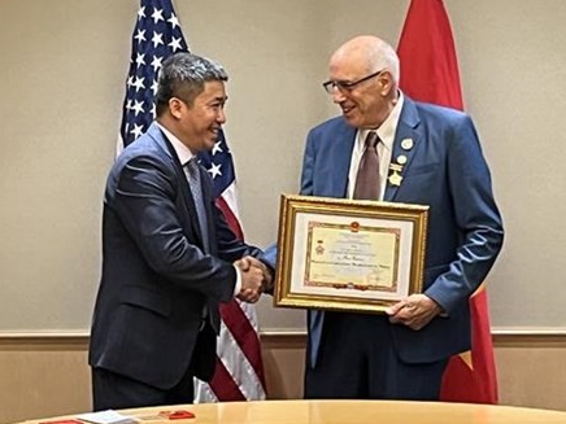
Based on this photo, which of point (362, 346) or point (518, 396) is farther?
point (518, 396)

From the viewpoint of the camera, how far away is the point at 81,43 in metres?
4.95

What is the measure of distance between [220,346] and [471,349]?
85 centimetres

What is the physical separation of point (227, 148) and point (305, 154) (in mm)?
491

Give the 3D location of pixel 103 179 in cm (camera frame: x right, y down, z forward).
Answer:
(-63, -11, 496)

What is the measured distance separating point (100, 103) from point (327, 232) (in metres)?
1.17

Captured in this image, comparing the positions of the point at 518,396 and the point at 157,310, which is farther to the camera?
the point at 518,396

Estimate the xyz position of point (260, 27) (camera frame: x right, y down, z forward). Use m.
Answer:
(-0.08, -0.65, 4.98)

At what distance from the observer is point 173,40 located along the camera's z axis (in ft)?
15.8

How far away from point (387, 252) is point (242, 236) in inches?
34.0

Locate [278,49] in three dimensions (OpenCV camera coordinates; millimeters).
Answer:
(-16, -574, 4984)

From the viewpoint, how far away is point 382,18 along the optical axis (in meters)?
4.98

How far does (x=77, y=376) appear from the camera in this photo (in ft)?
16.4

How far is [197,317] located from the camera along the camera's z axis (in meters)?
4.13

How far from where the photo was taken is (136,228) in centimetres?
400

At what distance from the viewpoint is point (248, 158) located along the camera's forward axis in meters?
5.00

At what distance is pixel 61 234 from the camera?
16.3ft

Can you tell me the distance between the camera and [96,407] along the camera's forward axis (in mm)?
4093

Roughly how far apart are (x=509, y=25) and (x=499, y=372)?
123 cm

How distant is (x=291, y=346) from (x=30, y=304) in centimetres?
94

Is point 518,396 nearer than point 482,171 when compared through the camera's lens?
No
